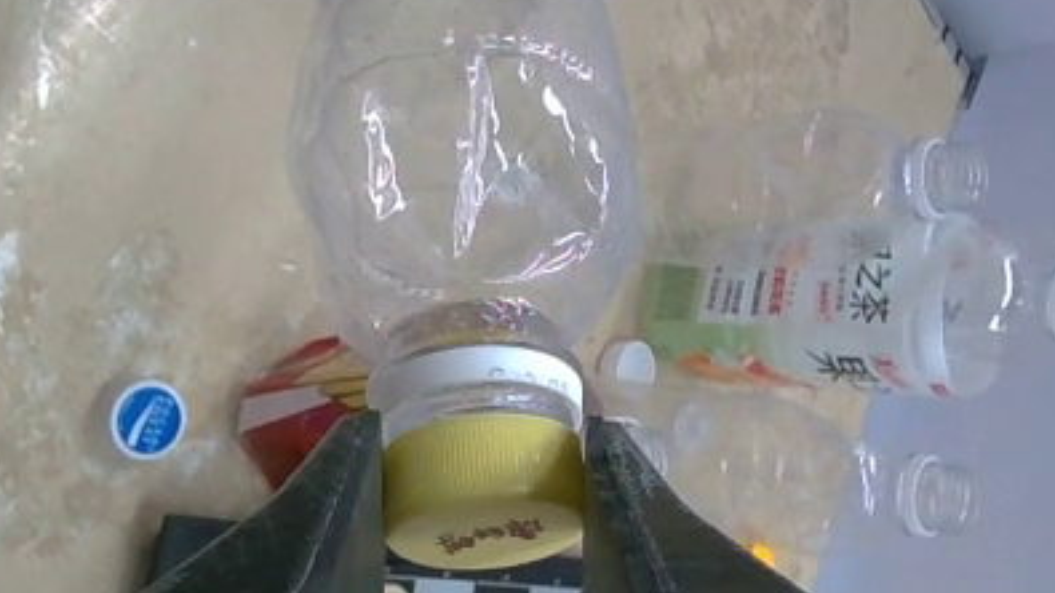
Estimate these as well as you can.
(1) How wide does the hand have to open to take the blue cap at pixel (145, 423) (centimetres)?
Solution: Looks like 2.7 centimetres.
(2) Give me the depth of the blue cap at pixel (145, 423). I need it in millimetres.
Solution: Around 379 millimetres.
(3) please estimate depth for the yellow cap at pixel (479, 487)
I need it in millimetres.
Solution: 137 millimetres.
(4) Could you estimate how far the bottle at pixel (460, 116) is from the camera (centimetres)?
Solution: 15.8 centimetres.
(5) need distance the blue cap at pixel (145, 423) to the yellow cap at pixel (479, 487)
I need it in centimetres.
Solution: Estimated: 27.3 centimetres.
